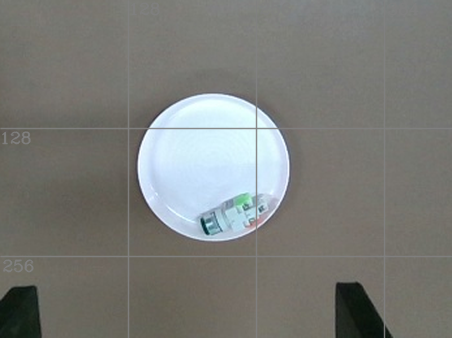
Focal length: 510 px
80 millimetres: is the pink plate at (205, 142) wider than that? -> yes
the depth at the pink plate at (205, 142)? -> Depth: 622 millimetres.
